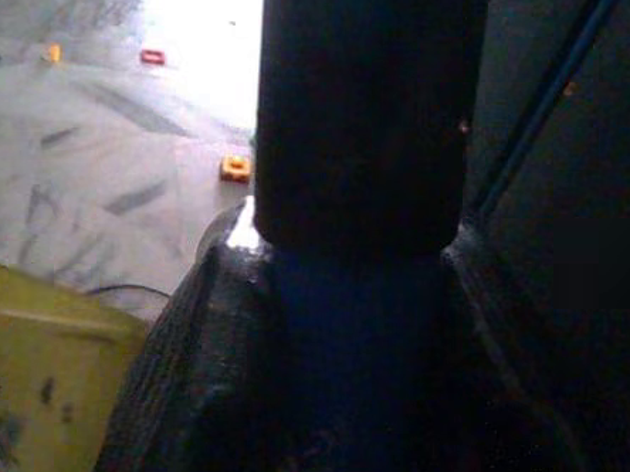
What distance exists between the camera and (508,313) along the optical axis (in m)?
0.066

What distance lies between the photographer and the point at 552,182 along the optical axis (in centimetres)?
40.5

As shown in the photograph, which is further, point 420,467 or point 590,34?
point 590,34

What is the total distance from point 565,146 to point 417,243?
1.190 feet

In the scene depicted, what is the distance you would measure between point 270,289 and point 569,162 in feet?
1.221

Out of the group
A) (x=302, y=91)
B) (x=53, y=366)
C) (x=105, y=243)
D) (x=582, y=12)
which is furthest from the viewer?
(x=105, y=243)

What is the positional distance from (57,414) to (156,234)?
2.200 ft

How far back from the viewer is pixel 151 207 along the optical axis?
4.066ft

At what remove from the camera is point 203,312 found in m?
0.061

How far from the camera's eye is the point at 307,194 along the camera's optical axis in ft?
0.204

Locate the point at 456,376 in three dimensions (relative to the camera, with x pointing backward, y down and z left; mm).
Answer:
(-66, 15, -15)

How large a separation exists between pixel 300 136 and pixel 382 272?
0.056 ft

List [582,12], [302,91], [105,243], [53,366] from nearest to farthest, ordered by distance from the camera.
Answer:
[302,91] < [582,12] < [53,366] < [105,243]

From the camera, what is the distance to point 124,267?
1.101m

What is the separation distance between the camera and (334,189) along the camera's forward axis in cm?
6.1

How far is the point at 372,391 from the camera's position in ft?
0.233

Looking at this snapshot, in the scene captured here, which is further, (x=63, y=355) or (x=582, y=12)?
(x=63, y=355)

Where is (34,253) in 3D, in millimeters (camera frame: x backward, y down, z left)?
(-1065, 32, 527)

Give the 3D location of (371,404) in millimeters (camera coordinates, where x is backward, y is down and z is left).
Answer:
(-72, 20, -7)

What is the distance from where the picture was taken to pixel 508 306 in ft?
0.218

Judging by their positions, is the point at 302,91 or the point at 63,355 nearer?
the point at 302,91
